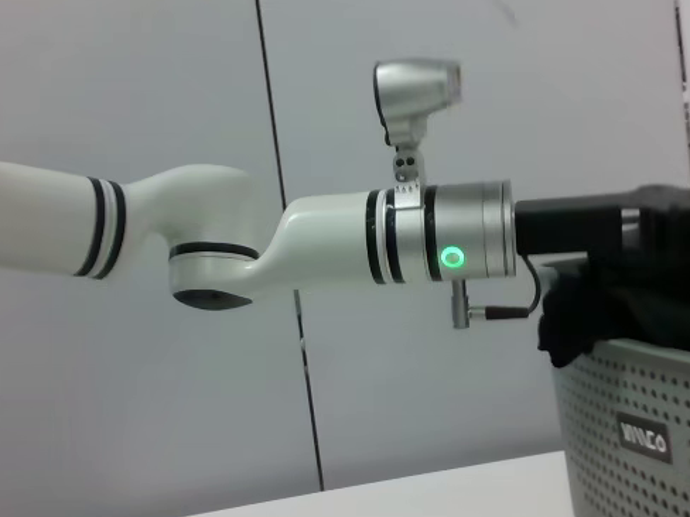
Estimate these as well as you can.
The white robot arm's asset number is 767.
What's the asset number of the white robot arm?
Asset number 767
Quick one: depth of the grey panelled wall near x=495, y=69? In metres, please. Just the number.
0.82
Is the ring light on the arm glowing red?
No, it's glowing green.
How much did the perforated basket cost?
I can't tell its price from the photo.
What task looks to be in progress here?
Handling black cloth at a basket
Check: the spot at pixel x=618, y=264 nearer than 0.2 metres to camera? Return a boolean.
false
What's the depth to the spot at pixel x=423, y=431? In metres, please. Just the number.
0.84
